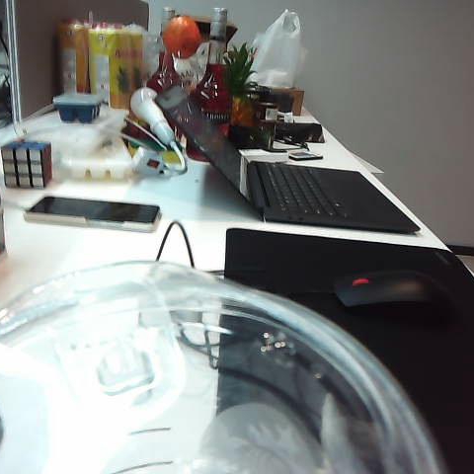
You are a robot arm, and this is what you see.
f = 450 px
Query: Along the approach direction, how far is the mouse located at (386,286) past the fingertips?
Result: Around 28.0cm to go.
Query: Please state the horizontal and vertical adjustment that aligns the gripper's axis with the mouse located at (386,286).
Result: The gripper should go 17.7cm to the right and 16.2cm down.
